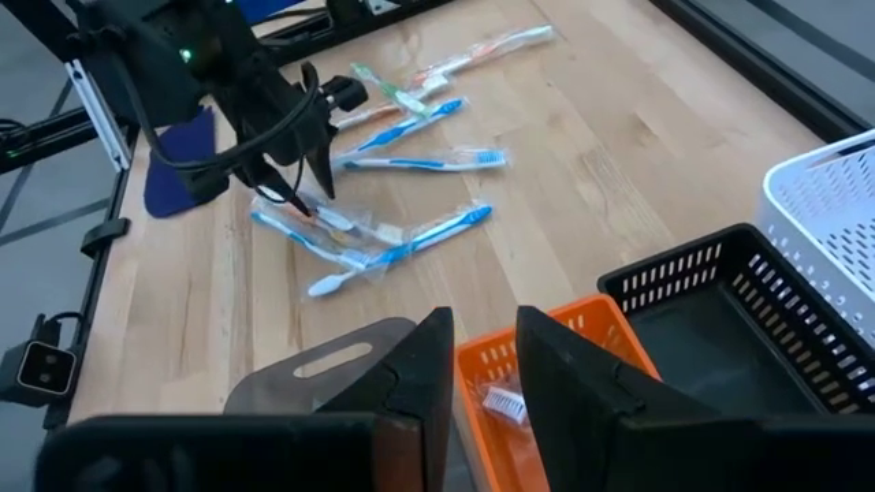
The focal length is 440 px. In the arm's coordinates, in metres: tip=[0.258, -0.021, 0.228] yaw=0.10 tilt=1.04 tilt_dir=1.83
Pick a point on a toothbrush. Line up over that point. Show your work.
Toothbrush: pixel (503, 401)
Where the gripper would land: (546, 483)
Gap right in the image ~ -0.020 m
Gap up in the image ~ 0.044 m
Image right, in the arm's axes = (cos(yaw), sin(yaw)) = (cos(0.10), sin(0.10)) = (0.995, 0.100)
Image up, in the arm's axes = (-sin(yaw), cos(yaw)) = (-0.100, 0.995)
Move = gap right * image right + gap up * image up = -0.020 * (0.995, 0.100) + 0.044 * (-0.100, 0.995) = (-0.024, 0.042) m
Target = tip + move = (0.258, -0.021) + (-0.024, 0.042) = (0.234, 0.021) m
Length of the move = sqrt((-0.024)**2 + 0.042**2) = 0.048 m
Lined up already (within 0.02 m)? 0.048 >= 0.02, so no
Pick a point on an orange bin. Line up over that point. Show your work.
Orange bin: pixel (514, 457)
Where the gripper would land: (546, 483)
Gap right in the image ~ -0.018 m
Gap up in the image ~ 0.017 m
Image right, in the arm's axes = (cos(yaw), sin(yaw)) = (cos(0.10), sin(0.10)) = (0.995, 0.100)
Image up, in the arm's axes = (-sin(yaw), cos(yaw)) = (-0.100, 0.995)
Move = gap right * image right + gap up * image up = -0.018 * (0.995, 0.100) + 0.017 * (-0.100, 0.995) = (-0.020, 0.015) m
Target = tip + move = (0.258, -0.021) + (-0.020, 0.015) = (0.238, -0.006) m
Length of the move = sqrt((-0.020)**2 + 0.015**2) = 0.025 m
Lined up already (within 0.02 m)? 0.025 >= 0.02, so no
